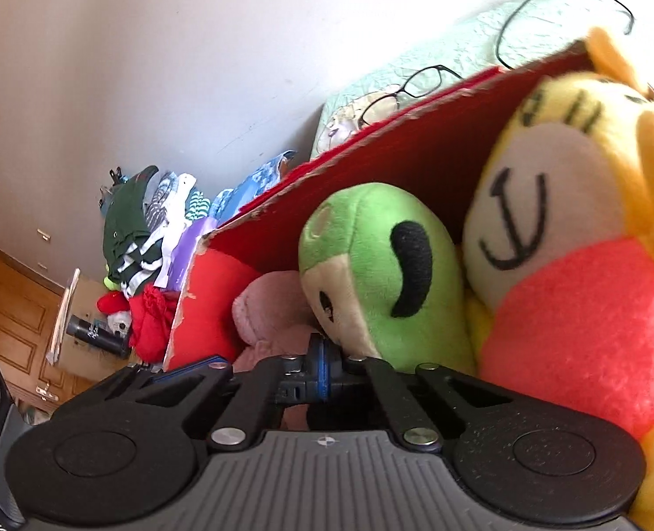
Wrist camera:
Q: Which is the closer of the two, the surface at (212, 20) or the surface at (355, 248)?
A: surface at (355, 248)
Q: Given the surface at (126, 84) and the surface at (188, 340), return the one farther from the camera.
A: surface at (126, 84)
Q: Is it more than 300 millimetres from the camera to the surface at (253, 326)? Answer yes or no.
A: No
Q: Please report the distance between the lens and the surface at (494, 70). In mm, please.
A: 115
Q: the depth at the surface at (236, 414)? In mm, please.
A: 63
Q: For the log: distance between the surface at (236, 414) and the surface at (126, 84)? In mm, please.
A: 761
Q: What is the distance between the surface at (212, 20) and the surface at (188, 340), measured point to point? In mm, please.
A: 534
